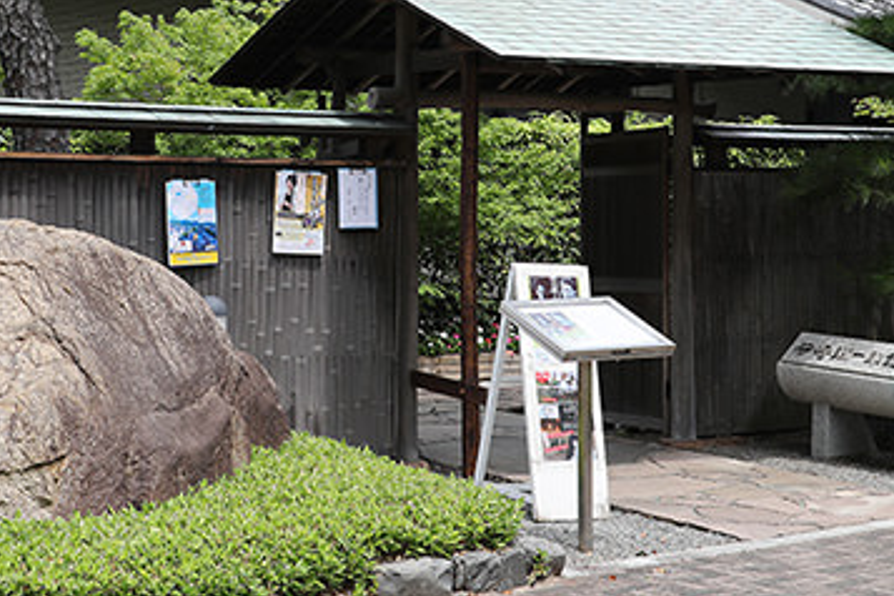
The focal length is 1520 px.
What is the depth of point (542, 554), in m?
7.35
